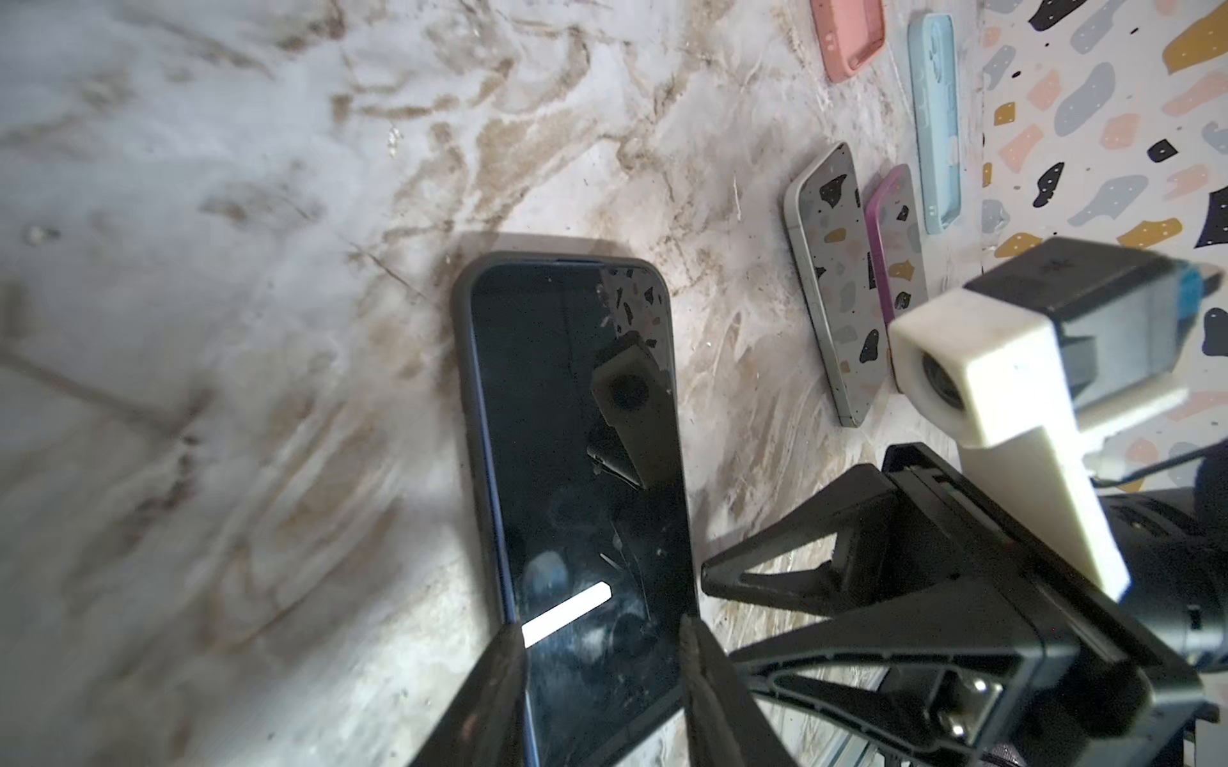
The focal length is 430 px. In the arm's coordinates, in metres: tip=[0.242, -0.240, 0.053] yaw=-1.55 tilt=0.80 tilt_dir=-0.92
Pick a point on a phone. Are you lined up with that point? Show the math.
Phone: pixel (565, 339)
Where the gripper would land, going straight down: (521, 596)
Offset right in the picture ≈ 0.014 m
Offset up in the picture ≈ 0.067 m
Picture right, in the arm's axes = (cos(yaw), sin(yaw)) = (cos(-1.55), sin(-1.55)) = (0.021, -1.000)
Picture up, in the arm's axes = (-sin(yaw), cos(yaw)) = (1.000, 0.021)
Move = offset right · picture right + offset up · picture up = 0.014 · (0.021, -1.000) + 0.067 · (1.000, 0.021) = (0.067, -0.013) m
Goal = tip + move = (0.242, -0.240) + (0.067, -0.013) = (0.309, -0.253) m
Length of the move = √(0.067² + (-0.013)²) = 0.068 m
Lined up (within 0.02 m)? 0.068 ≥ 0.02, so no
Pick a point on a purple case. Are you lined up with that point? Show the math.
Purple case: pixel (893, 216)
Where the gripper would land, going straight down: (521, 596)
Offset right in the picture ≈ 0.273 m
Offset up in the picture ≈ 0.160 m
Picture right, in the arm's axes = (cos(yaw), sin(yaw)) = (cos(-1.55), sin(-1.55)) = (0.021, -1.000)
Picture up, in the arm's axes = (-sin(yaw), cos(yaw)) = (1.000, 0.021)
Move = offset right · picture right + offset up · picture up = 0.273 · (0.021, -1.000) + 0.160 · (1.000, 0.021) = (0.166, -0.270) m
Goal = tip + move = (0.242, -0.240) + (0.166, -0.270) = (0.408, -0.510) m
Length of the move = √(0.166² + (-0.270)²) = 0.317 m
Lined up (within 0.02 m)? 0.317 ≥ 0.02, so no
